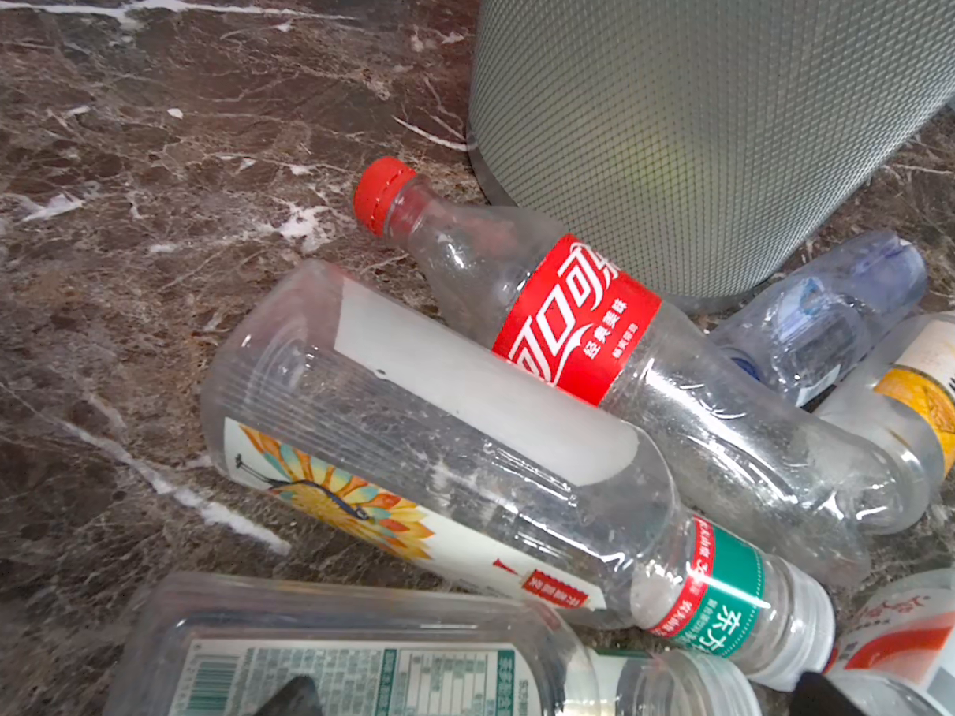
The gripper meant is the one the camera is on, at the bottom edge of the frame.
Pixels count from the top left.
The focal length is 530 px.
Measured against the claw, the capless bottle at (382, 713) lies left.
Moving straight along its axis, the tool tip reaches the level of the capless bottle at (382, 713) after 14 mm.
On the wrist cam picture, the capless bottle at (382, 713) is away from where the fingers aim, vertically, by 21 mm down.
